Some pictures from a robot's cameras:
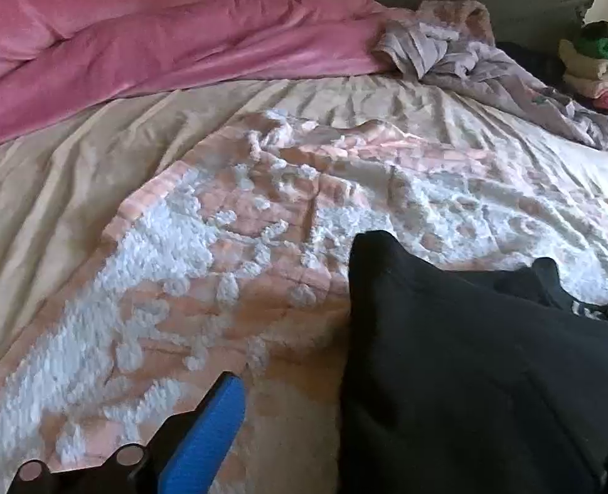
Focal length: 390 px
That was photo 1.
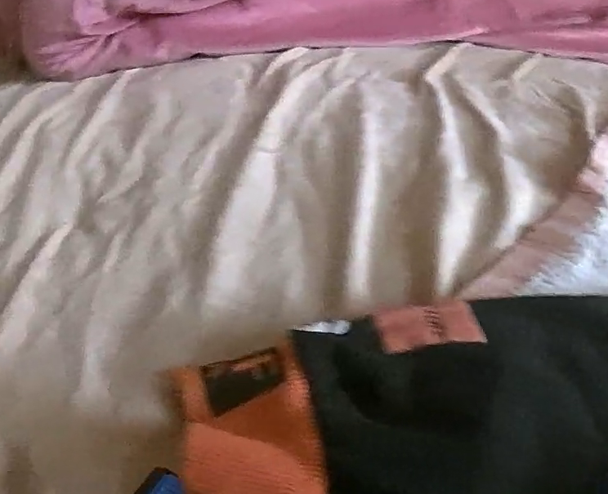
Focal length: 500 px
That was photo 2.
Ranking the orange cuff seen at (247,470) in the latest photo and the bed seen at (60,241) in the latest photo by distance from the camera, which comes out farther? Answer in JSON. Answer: {"estimate": "bed"}
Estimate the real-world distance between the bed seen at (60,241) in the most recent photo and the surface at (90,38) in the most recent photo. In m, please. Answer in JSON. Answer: {"estimate_m": 0.330}
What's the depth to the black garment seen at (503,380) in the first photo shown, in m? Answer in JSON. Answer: {"estimate_m": 0.169}
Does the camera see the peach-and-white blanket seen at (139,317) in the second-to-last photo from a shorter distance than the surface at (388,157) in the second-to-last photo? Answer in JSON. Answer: {"estimate": true}
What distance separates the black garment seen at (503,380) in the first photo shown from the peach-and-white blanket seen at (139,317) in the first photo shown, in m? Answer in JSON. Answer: {"estimate_m": 0.207}
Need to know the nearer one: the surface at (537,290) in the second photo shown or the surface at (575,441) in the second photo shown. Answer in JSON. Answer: {"estimate": "surface at (575,441) in the second photo shown"}
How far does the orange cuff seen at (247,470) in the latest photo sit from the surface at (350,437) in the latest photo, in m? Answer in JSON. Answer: {"estimate_m": 0.036}
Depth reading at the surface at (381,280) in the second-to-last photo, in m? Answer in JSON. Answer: {"estimate_m": 0.198}
